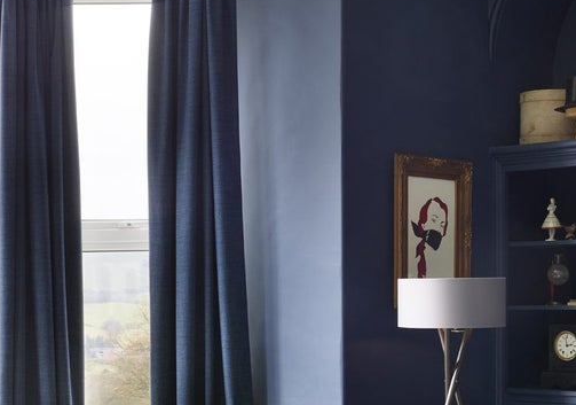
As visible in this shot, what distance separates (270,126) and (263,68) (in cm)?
28

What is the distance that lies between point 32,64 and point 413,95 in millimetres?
1718

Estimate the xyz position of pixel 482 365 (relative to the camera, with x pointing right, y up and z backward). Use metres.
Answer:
(0.95, -0.79, -5.83)

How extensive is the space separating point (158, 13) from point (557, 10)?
2053 millimetres

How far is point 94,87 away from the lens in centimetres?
585

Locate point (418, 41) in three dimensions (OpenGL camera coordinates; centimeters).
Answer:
(61, 75, -570)

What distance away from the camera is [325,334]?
5.31 metres

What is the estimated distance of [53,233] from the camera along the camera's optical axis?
541 centimetres

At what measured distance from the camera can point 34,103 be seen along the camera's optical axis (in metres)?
5.42

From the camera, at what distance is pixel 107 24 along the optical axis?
5.90 meters

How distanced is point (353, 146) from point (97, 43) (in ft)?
4.59

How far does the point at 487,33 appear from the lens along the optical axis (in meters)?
6.03

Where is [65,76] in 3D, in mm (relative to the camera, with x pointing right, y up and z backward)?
(-985, 556, -5513)

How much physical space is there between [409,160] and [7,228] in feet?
5.92

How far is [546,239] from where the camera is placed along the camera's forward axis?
6091mm

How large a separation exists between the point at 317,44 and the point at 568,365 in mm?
1939

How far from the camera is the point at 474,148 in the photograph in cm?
590

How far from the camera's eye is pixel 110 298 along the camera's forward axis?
576 cm
